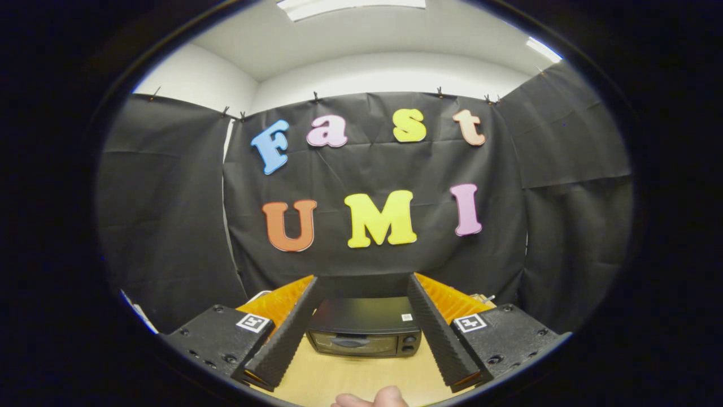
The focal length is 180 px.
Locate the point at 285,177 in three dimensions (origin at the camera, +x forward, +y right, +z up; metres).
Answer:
(0.920, -0.446, 0.177)

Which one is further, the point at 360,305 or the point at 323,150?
the point at 323,150

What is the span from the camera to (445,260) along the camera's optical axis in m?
0.855

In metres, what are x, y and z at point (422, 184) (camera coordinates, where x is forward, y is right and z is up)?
(0.888, 0.280, 0.120)

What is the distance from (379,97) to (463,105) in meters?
0.559

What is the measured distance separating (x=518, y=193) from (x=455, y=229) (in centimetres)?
51.0

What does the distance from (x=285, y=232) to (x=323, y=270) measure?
1.018 ft

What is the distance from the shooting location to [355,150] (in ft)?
2.965

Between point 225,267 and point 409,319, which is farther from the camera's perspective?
point 225,267

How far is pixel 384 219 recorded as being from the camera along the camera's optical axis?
0.889 metres

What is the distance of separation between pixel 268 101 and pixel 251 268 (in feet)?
4.927

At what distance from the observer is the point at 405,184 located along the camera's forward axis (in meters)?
0.897

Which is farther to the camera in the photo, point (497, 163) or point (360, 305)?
point (497, 163)

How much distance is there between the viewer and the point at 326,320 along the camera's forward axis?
446 mm

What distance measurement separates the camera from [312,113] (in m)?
0.937

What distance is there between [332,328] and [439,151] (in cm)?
100.7

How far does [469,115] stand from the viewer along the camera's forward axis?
0.869 metres

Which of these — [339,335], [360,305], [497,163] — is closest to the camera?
[339,335]

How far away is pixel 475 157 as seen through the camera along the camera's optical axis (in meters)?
0.865

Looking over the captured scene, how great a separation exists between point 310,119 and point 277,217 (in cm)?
68.0

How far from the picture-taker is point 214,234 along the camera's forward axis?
0.740m

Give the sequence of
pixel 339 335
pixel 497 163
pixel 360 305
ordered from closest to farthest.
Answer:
pixel 339 335
pixel 360 305
pixel 497 163

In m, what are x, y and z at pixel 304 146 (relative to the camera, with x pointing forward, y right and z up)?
(0.922, -0.345, 0.373)
